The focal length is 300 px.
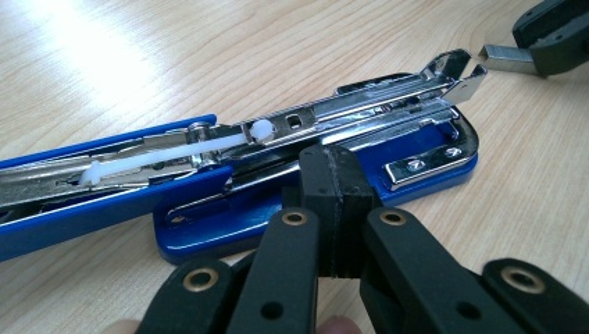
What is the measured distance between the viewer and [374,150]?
0.117 m

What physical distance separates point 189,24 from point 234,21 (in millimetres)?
28

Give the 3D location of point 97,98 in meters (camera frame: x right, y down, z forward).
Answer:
(-0.100, -0.035, 0.153)

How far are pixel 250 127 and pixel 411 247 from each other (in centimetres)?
6.3

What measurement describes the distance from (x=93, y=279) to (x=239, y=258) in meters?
0.051

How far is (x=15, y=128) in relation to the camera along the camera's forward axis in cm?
14.0

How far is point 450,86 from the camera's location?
110mm

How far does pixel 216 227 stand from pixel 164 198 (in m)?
0.021

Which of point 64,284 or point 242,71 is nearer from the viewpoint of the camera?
point 64,284

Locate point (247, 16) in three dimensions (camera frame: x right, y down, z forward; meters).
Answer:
(-0.031, -0.101, 0.200)

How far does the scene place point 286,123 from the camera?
103 millimetres

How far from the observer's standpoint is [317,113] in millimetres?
106

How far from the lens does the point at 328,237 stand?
75 millimetres

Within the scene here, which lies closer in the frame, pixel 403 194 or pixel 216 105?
pixel 403 194

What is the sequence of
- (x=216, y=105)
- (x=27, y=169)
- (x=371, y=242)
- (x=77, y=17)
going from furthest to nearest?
(x=77, y=17), (x=216, y=105), (x=27, y=169), (x=371, y=242)

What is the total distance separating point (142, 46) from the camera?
178 mm

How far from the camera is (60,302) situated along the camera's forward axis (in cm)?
9.9
